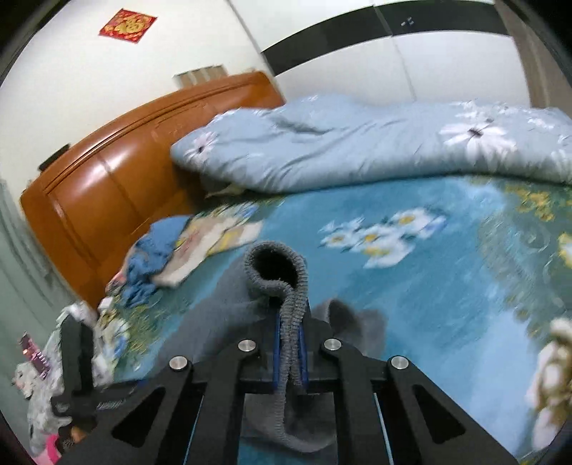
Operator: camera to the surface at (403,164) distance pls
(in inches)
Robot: 17 inches.
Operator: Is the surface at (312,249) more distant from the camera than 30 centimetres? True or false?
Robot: True.
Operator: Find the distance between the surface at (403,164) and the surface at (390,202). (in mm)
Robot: 119 millimetres.
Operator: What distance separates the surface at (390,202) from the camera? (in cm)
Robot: 41 centimetres.
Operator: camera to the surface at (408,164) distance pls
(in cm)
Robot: 43 centimetres.
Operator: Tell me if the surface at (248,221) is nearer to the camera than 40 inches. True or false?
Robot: True.
